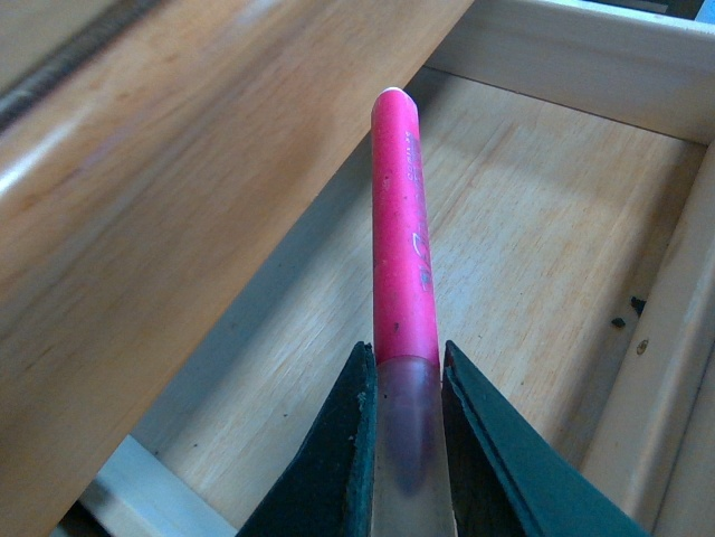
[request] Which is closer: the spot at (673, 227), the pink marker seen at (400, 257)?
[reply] the pink marker seen at (400, 257)
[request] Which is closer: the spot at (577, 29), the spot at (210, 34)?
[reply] the spot at (210, 34)
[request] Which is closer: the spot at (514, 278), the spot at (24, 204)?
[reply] the spot at (24, 204)
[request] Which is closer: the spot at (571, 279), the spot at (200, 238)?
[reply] the spot at (200, 238)
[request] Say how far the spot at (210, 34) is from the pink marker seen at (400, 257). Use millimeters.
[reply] 64 millimeters
